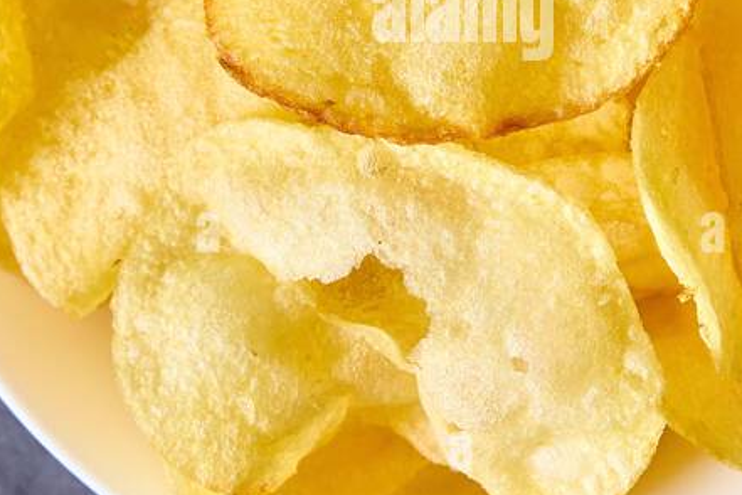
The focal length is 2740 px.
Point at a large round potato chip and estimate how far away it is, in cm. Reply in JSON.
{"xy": [475, 285], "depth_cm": 34.2}
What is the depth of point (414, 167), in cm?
34.3
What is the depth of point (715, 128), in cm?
34.8
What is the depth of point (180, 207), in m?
0.35
